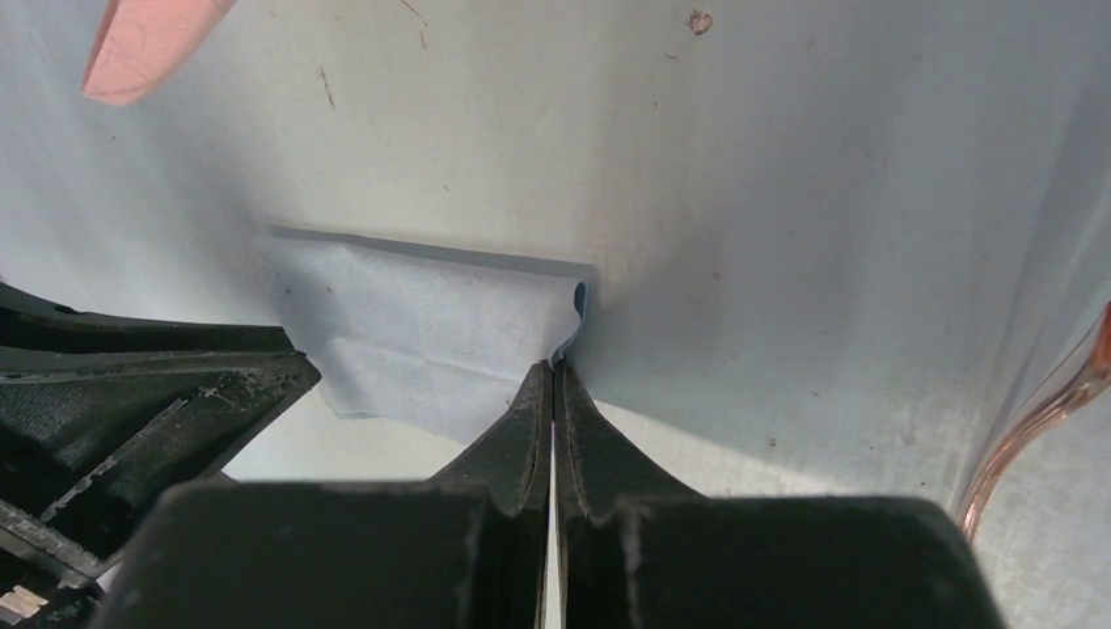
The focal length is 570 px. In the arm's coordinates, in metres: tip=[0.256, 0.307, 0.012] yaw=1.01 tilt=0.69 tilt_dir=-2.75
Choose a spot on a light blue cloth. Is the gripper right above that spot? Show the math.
Light blue cloth: at (419, 334)
Going straight down, the gripper lands at: (561, 372)
Error right in the image ~ -0.053 m
Error up in the image ~ -0.006 m (measured in the arm's xy plane; from this camera angle, the point appears above the landing spot)
Image right, in the arm's axes = (cos(yaw), sin(yaw)) = (cos(1.01), sin(1.01)) = (0.532, 0.847)
Image up, in the arm's axes = (-sin(yaw), cos(yaw)) = (-0.847, 0.532)
Move = error right * image right + error up * image up = -0.053 * (0.532, 0.847) + (-0.006) * (-0.847, 0.532) = (-0.023, -0.048) m
Target = tip + move = (0.256, 0.307) + (-0.023, -0.048) = (0.233, 0.259) m
Length of the move = sqrt((-0.023)**2 + (-0.048)**2) = 0.053 m
Lined up (within 0.02 m)? 0.053 >= 0.02, so no
